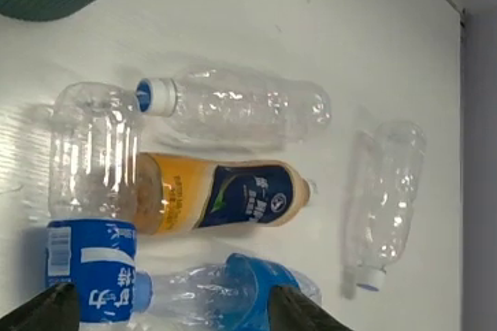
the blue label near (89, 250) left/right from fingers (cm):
left 6
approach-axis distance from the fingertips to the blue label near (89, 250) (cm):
13
